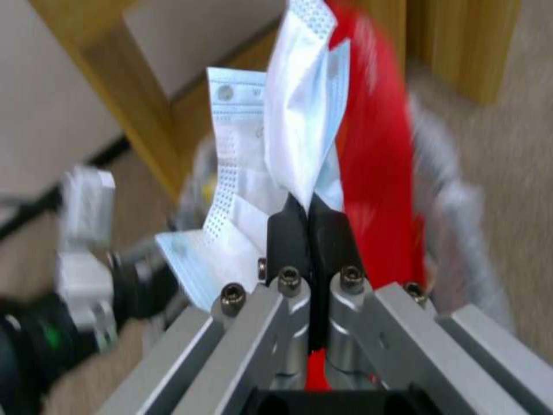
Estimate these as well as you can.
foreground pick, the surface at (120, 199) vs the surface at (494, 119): the surface at (494, 119)
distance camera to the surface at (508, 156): 22.3 in
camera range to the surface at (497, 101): 24.9 in
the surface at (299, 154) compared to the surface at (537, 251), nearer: the surface at (299, 154)
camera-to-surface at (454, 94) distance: 27.0 in
